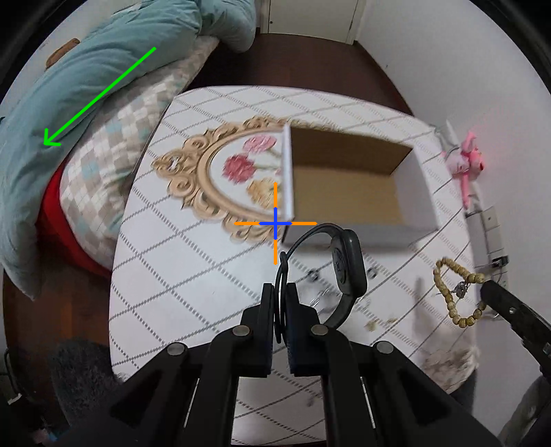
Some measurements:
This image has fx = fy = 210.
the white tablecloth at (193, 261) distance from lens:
227 mm
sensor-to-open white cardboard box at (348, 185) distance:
273 mm
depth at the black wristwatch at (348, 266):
108 mm
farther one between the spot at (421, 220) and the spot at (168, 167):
the spot at (168, 167)
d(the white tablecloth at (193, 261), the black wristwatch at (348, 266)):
181 mm
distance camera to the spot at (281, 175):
272 mm
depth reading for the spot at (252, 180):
267 mm
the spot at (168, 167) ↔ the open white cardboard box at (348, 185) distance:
256 mm
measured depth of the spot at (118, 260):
217 mm
